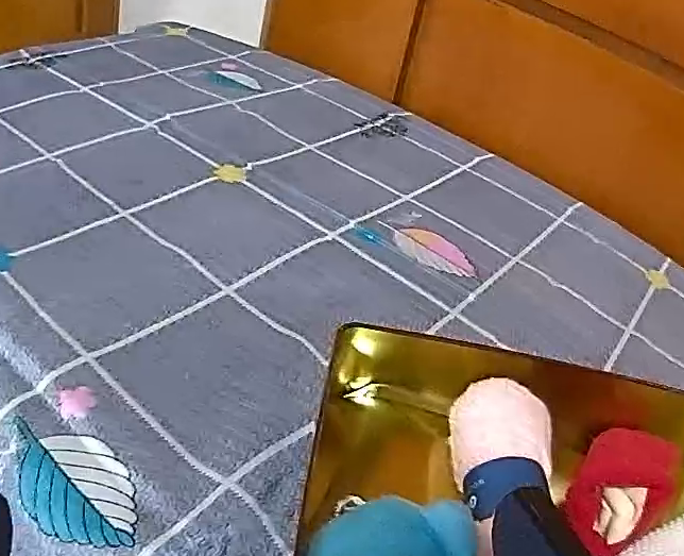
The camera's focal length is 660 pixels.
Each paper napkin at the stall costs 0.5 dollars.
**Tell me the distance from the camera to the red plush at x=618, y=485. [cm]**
The depth is 27.4 cm.

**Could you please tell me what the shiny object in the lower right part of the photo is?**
A gold-coloured tray or box

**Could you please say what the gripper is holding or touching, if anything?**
The gripper can't be clearly made out, so I can't tell whether it is holding anything.

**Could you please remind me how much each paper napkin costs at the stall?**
Each paper napkin costs 0.5 dollars.

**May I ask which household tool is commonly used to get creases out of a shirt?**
An iron

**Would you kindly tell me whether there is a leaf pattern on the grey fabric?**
Yes, there is

